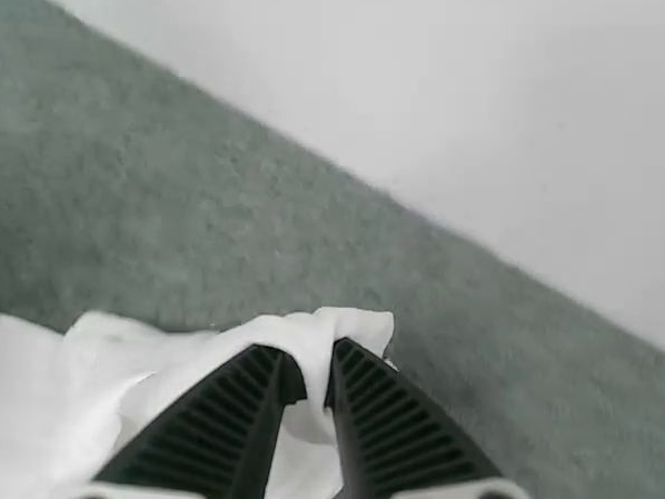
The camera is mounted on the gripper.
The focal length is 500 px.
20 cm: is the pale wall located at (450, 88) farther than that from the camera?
yes
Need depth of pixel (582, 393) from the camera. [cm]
That's 41.5 cm.
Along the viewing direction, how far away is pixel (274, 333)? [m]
About 0.127 m from the camera.
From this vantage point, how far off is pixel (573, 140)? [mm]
Depth: 338 mm.
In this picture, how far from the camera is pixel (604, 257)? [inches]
Approximately 16.1 in.
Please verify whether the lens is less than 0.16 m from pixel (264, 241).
no
